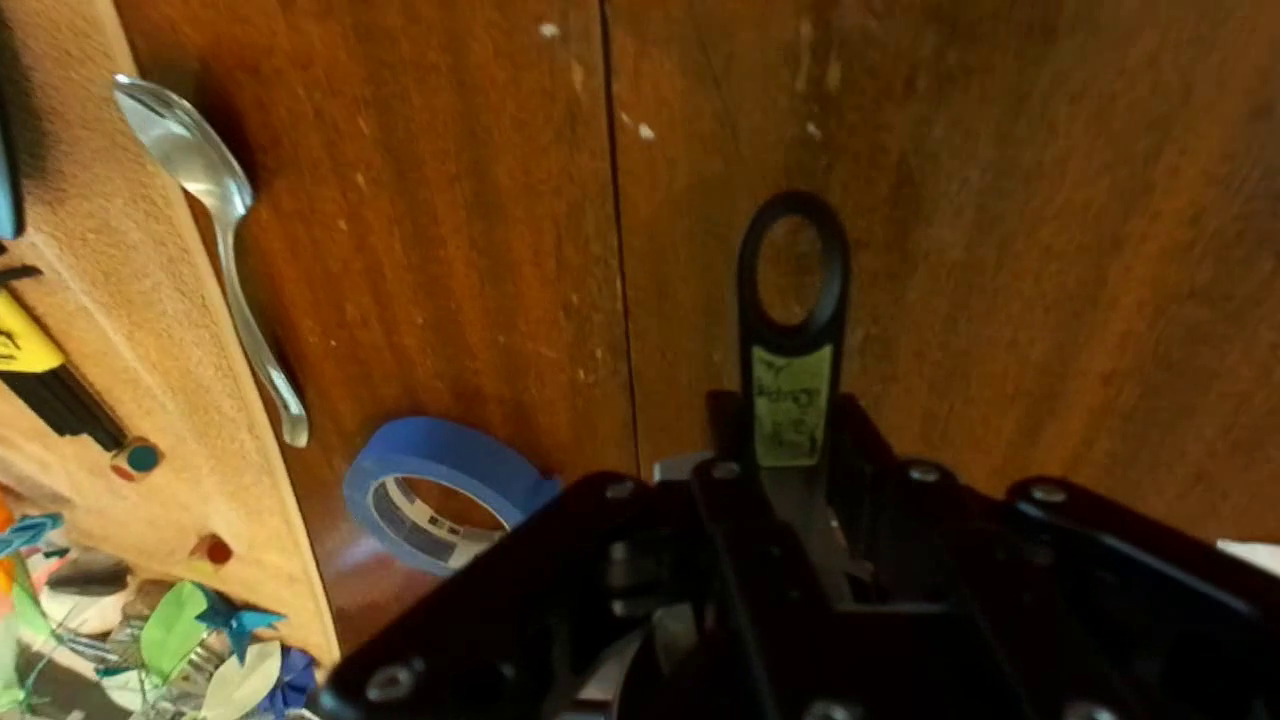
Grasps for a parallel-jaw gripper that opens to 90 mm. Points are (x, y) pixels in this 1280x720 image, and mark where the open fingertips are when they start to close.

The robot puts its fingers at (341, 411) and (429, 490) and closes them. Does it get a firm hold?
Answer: Yes

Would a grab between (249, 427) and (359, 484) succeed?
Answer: No

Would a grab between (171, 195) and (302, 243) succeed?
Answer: Yes

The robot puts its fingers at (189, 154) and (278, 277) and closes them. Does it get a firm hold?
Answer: No

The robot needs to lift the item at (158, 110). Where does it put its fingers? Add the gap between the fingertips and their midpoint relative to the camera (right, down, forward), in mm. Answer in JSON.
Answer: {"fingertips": [[216, 281], [280, 299]], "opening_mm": 30, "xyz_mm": [-171, -32, 318]}

